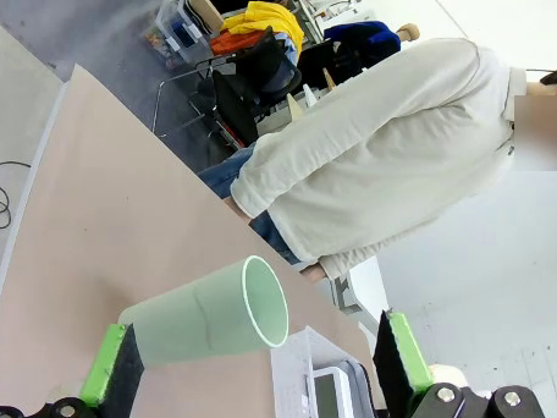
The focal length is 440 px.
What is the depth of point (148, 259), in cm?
53.2
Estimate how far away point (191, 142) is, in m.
2.710
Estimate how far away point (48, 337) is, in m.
0.359
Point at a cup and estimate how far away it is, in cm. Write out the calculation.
Pixel: (205, 315)
Edge pixels: (191, 282), (222, 355)
Apparent span = √((222 - 191)² + (355 - 282)²) = 79 px
Real span ≈ 7.5 cm
Distance = focal length × real span / apparent span = 440 × 7.5 / 79 = 41.8 cm
